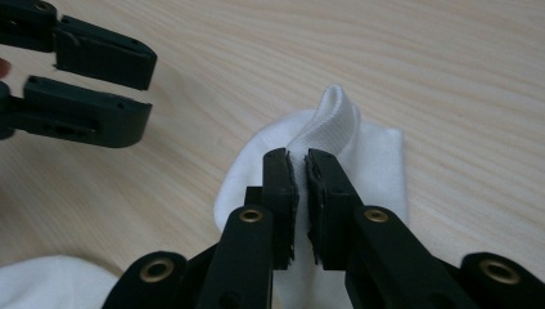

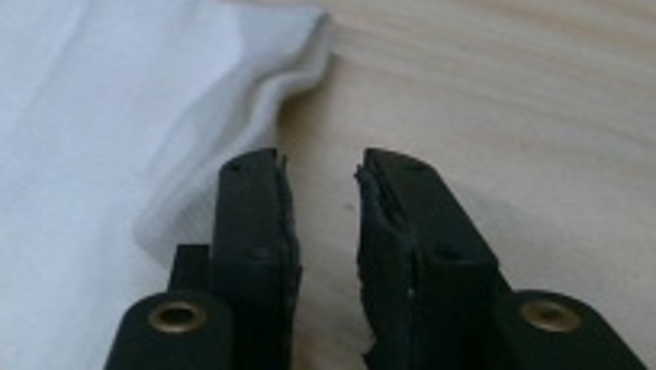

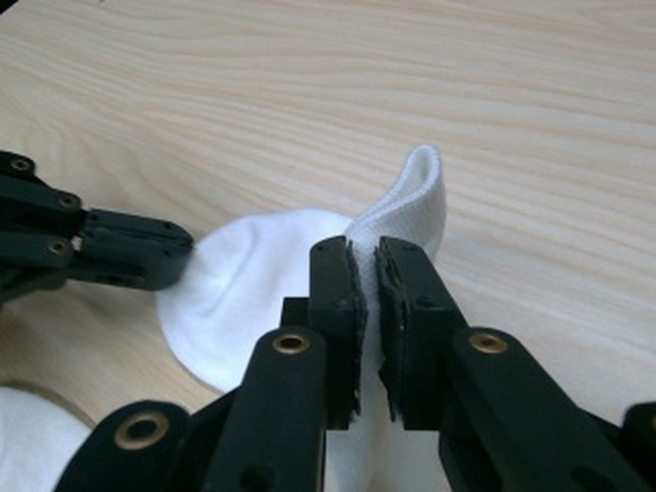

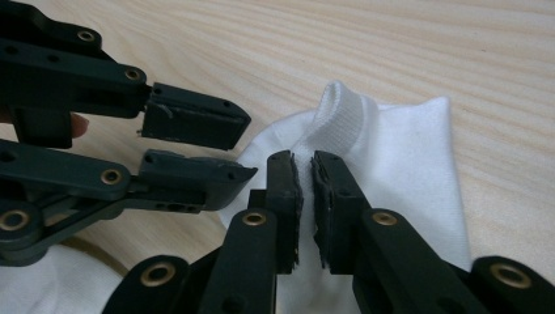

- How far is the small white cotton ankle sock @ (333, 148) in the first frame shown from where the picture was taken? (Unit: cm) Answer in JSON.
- {"answer_cm": 9.3}
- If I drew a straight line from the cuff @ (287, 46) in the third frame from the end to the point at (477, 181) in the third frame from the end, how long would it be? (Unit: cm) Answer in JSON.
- {"answer_cm": 4.2}
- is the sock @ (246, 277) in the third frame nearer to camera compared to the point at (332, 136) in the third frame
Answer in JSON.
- {"answer": true}
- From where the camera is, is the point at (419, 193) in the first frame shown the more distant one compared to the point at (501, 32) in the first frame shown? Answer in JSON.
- {"answer": false}
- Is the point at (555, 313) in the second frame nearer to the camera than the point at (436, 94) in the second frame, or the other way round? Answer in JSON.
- {"answer": "point at (555, 313) in the second frame"}
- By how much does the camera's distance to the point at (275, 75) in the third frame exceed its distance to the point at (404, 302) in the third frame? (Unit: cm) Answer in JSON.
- {"answer_cm": 17.6}
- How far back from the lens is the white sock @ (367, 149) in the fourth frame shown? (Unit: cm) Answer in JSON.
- {"answer_cm": 9.9}
